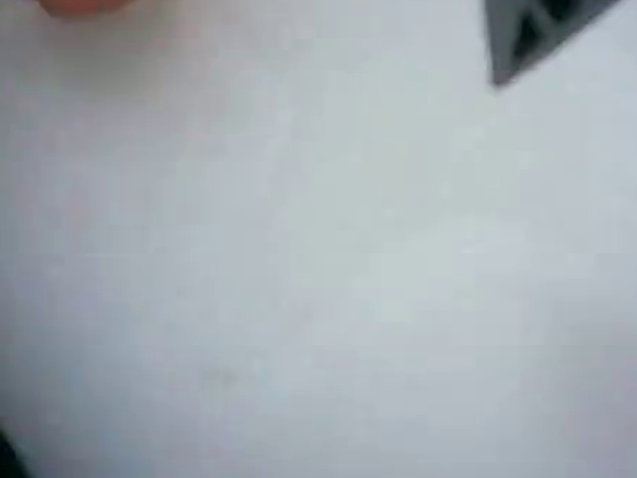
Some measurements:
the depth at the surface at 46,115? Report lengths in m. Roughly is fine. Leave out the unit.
0.14
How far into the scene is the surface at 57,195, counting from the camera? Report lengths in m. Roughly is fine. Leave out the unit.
0.15
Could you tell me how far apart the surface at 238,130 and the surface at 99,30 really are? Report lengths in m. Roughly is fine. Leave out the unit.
0.04
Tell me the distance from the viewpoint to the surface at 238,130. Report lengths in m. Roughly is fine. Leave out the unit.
0.15
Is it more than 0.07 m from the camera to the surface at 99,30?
Yes.
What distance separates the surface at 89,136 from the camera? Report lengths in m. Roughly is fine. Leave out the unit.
0.15
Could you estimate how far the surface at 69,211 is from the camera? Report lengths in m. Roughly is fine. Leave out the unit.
0.15
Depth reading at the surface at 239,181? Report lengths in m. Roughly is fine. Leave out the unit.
0.16
